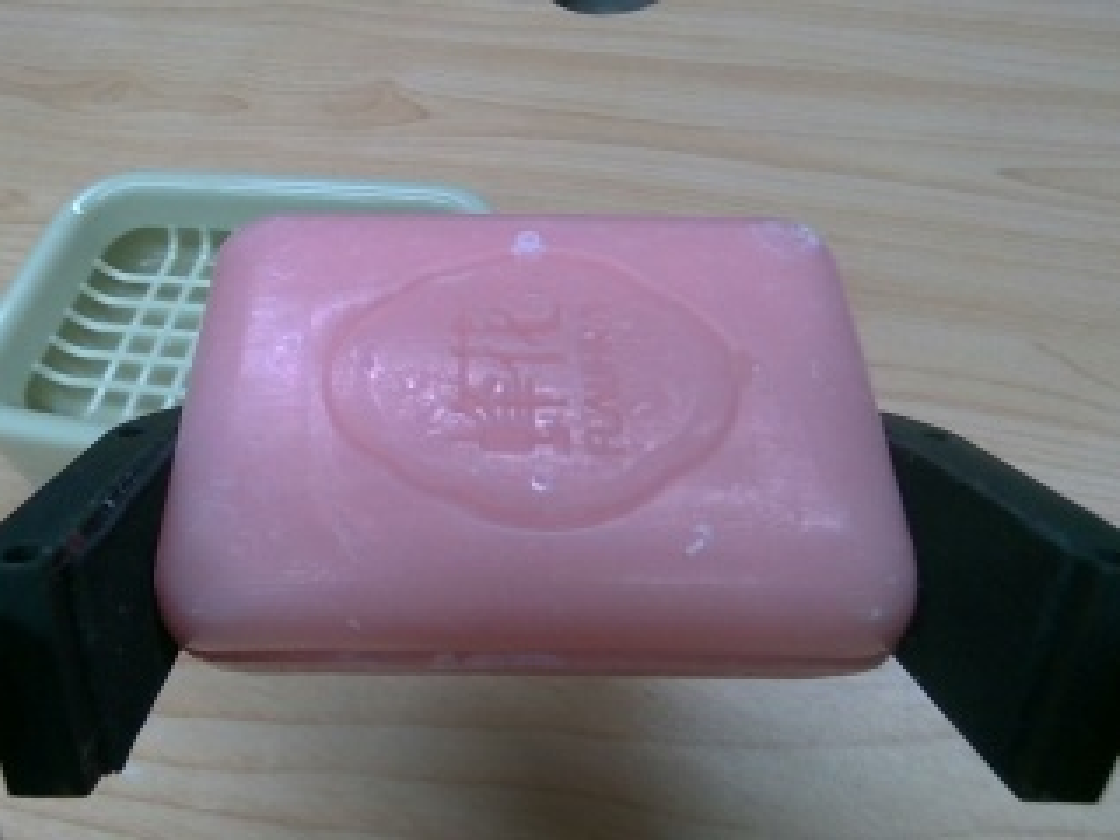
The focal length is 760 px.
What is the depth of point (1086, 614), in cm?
6.1
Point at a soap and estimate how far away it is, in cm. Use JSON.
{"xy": [533, 463], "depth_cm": 7.2}
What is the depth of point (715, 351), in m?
0.077
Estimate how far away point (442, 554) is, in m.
0.069
